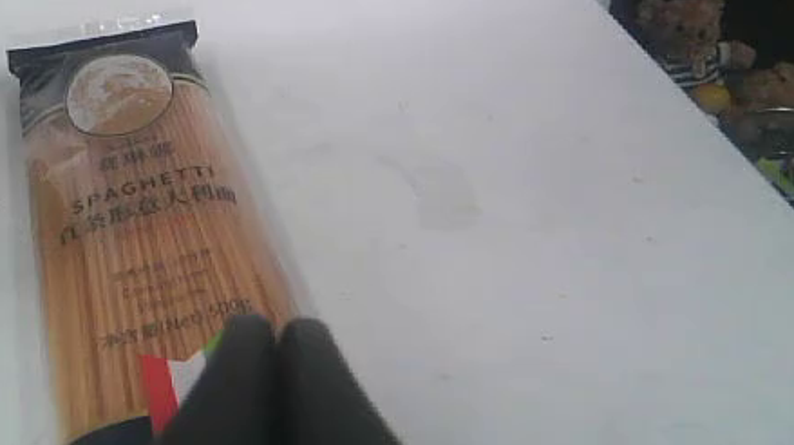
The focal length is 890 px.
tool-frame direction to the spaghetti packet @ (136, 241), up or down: down
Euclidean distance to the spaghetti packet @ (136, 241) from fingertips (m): 0.223
